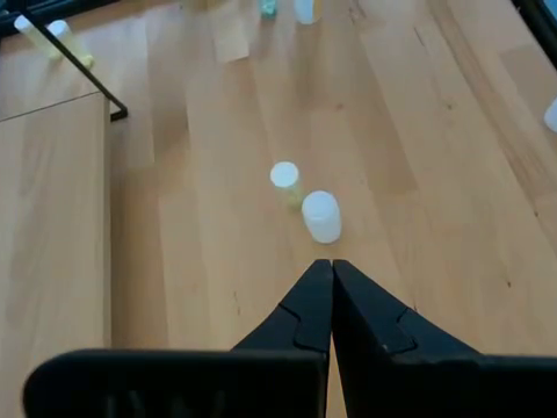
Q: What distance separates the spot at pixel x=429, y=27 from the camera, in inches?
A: 18.0 inches.
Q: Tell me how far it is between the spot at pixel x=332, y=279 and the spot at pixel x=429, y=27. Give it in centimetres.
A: 47.5 centimetres.
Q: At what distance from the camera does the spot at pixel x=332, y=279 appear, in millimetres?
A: 87 millimetres.
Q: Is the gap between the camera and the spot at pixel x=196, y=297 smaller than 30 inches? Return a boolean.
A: True
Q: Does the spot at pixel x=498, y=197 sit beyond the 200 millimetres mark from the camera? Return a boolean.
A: True
